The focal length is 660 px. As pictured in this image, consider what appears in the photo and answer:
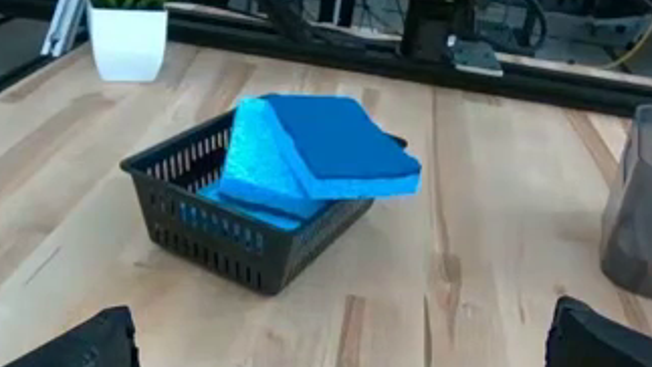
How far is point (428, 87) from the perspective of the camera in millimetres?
728

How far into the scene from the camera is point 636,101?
0.728 metres

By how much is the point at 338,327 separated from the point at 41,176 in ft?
0.770

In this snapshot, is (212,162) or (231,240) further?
(212,162)

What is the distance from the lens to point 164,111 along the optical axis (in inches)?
22.35

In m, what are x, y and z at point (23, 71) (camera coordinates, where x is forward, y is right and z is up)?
(0.604, -0.282, 0.104)

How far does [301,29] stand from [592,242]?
0.411 metres

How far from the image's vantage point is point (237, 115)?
1.316 ft

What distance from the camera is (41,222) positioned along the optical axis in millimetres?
388

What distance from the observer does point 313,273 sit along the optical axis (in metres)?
0.385

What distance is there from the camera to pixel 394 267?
0.402 m

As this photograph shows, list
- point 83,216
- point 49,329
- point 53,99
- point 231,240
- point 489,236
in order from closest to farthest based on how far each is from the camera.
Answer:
point 49,329 < point 231,240 < point 83,216 < point 489,236 < point 53,99

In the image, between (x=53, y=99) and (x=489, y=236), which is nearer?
(x=489, y=236)

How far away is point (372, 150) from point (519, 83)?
0.404 metres

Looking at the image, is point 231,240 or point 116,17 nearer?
point 231,240

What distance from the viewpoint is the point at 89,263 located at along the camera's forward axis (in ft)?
1.181

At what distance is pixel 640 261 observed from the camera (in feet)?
1.335

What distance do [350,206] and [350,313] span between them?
0.070m

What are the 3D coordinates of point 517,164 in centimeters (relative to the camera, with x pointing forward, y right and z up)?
(57.1, 16.2, 1.6)

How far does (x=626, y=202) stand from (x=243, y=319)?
0.245 metres

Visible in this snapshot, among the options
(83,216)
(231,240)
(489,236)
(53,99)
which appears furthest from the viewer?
(53,99)

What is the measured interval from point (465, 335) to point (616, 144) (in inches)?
14.92

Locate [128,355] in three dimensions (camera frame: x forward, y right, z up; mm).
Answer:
(100, -31, -27)
